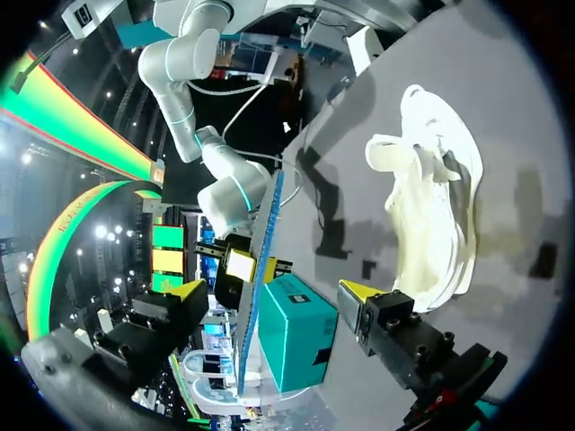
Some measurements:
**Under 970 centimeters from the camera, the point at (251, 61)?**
Yep

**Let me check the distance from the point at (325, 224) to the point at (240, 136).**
I get 2250 millimeters.

